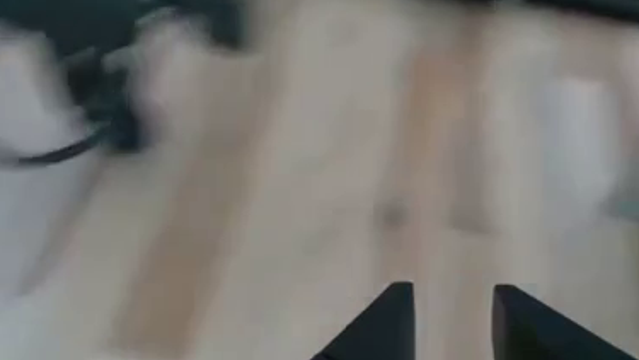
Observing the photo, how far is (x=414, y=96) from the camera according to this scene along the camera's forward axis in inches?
17.70

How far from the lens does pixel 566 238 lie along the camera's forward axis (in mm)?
359

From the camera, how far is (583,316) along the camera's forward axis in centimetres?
31.9

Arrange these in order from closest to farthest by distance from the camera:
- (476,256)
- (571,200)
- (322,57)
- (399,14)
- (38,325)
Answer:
1. (38,325)
2. (476,256)
3. (571,200)
4. (322,57)
5. (399,14)

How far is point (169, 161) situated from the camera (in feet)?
1.284

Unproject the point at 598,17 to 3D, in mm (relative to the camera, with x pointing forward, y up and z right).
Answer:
(546, 168, 288)

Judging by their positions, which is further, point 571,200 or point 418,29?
point 418,29

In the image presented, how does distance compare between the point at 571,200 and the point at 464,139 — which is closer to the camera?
the point at 571,200

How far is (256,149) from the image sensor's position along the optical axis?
402 millimetres

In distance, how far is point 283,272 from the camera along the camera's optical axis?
1.103 feet

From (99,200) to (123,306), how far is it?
0.080 m

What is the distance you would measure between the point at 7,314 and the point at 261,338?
0.133 metres

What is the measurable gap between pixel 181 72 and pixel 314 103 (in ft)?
0.346

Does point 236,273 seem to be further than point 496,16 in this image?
No

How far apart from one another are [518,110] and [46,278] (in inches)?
13.96

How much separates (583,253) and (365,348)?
32.6cm

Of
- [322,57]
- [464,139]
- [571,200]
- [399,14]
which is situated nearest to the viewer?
[571,200]

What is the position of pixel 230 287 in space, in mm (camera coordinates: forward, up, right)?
(328, -63, -50)

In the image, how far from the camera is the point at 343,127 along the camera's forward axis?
0.421 meters

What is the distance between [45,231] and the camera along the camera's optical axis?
0.351m

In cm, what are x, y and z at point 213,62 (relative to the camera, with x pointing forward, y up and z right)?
(46.3, 9.2, -8.1)

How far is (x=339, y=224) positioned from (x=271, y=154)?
75 millimetres

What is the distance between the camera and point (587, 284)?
33.6cm
